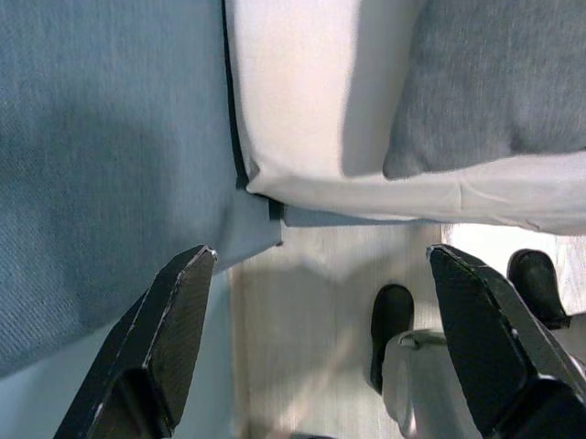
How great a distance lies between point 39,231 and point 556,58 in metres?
0.242

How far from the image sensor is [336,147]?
0.302 metres

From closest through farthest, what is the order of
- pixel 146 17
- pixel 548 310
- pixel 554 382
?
1. pixel 554 382
2. pixel 146 17
3. pixel 548 310

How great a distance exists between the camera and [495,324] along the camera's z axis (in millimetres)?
76

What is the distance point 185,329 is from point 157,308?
0.011 m

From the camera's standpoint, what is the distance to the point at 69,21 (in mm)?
143

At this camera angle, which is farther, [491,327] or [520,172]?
[520,172]

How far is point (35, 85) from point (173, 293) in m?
0.098

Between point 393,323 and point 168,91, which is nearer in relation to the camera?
point 168,91

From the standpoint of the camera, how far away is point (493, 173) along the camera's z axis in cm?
26.6

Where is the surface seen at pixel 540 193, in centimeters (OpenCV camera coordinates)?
(18.4, -1.5, 27.5)

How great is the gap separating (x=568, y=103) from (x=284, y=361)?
0.640 m

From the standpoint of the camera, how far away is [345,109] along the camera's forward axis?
0.990ft

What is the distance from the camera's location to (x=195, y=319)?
0.306ft

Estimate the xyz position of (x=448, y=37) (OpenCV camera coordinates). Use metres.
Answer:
(0.090, -0.103, 0.215)

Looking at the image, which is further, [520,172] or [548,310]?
[548,310]

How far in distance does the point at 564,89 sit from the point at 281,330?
0.620 m

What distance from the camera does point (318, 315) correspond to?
0.704m

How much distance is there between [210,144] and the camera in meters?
0.292

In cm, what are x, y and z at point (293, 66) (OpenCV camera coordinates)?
(-0.1, -12.4, 31.1)

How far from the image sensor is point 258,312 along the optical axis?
2.362ft

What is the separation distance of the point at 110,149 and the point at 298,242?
0.566m

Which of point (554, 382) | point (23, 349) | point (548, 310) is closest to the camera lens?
point (554, 382)
